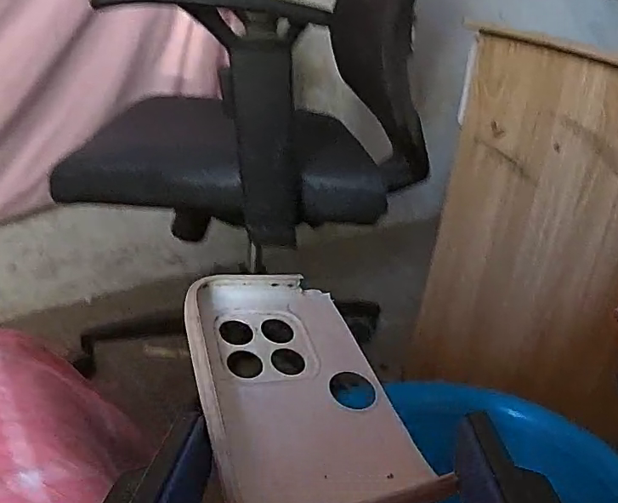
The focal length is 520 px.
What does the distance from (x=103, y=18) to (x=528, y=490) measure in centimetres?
108.0

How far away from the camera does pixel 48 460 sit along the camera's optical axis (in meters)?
0.193

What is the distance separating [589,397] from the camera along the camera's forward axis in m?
0.583

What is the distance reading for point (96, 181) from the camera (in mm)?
558

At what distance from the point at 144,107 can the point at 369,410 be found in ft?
2.788

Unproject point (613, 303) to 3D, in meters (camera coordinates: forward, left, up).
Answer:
(0.542, -0.361, -0.056)

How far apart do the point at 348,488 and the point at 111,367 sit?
1.000 metres

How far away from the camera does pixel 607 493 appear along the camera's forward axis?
281 mm

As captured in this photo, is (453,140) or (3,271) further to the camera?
(453,140)

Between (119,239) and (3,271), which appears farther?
(119,239)

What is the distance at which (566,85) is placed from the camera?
1.779 feet

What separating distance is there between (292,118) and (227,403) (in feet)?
1.402

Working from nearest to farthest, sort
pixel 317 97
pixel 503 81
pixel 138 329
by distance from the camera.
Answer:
1. pixel 503 81
2. pixel 138 329
3. pixel 317 97

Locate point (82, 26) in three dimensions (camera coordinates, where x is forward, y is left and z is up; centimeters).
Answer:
(89.3, 44.7, 44.8)

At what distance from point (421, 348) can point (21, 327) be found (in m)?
0.883

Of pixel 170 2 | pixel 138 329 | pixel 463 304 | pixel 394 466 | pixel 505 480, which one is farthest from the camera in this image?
pixel 138 329

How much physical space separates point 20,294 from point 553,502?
1.245 m

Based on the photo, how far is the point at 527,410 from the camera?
337 mm

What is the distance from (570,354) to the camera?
599 millimetres

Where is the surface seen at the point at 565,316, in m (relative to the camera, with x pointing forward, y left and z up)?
(0.599, -0.324, -0.078)

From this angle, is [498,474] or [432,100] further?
[432,100]

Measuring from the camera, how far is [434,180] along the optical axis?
1.771 meters

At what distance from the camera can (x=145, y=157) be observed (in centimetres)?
58.8
